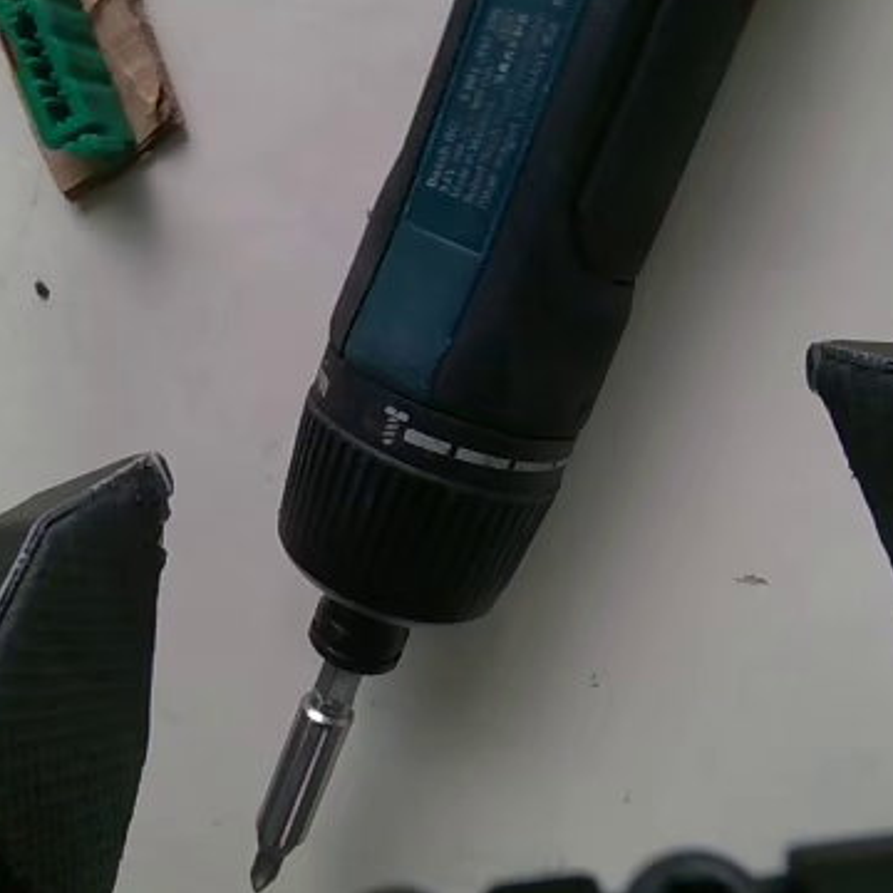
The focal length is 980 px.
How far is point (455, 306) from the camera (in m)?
0.120
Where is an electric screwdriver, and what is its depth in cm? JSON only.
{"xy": [579, 189], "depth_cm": 11.6}
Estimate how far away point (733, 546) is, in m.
0.144
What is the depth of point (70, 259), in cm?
16.5
